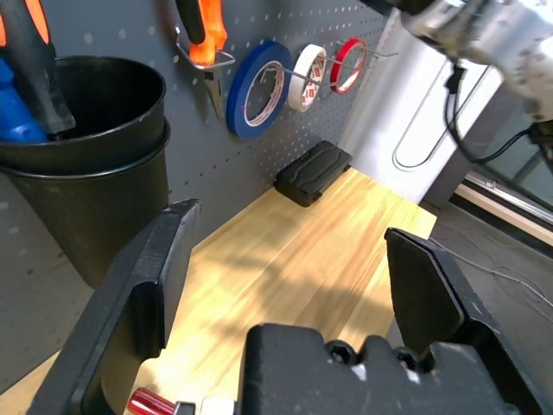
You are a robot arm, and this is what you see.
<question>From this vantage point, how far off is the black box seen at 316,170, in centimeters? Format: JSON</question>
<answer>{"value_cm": 67.5}</answer>
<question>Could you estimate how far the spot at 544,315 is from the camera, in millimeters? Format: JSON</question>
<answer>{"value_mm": 1505}</answer>
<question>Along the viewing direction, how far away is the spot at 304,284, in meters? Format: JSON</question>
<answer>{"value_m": 0.511}</answer>
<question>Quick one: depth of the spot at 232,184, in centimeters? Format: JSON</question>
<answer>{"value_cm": 49.4}</answer>
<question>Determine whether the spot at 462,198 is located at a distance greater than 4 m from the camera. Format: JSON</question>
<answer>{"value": false}</answer>
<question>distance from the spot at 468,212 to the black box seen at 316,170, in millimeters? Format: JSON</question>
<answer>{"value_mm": 1687}</answer>
